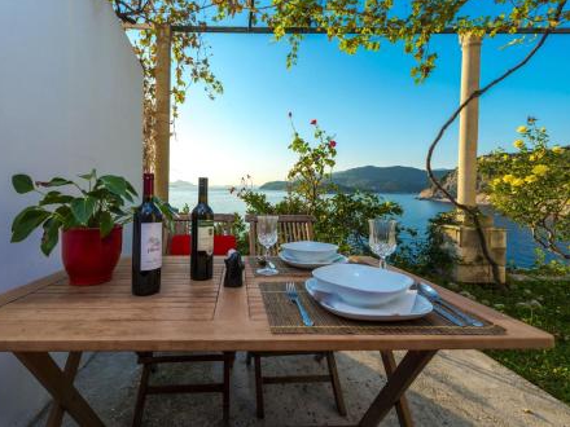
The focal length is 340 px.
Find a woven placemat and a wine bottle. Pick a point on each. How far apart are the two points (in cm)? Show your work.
Woven placemat: pixel (337, 324), depth ≈ 66.6 cm
Wine bottle: pixel (147, 243), depth ≈ 78.4 cm
Difference across the image ≈ 43.3 cm
Depth difference = 78.4 − 66.6 = 11.8 cm
Total distance = √(difference across the image² + depth difference²) = √(43.3² + 11.8²) = 44.9 cm
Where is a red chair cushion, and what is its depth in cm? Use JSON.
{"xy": [187, 245], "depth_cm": 166.7}
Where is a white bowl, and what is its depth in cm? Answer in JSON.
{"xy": [362, 284], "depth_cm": 76.8}
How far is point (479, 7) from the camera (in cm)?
207.7
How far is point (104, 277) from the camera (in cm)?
93.1
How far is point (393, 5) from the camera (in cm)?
209.1
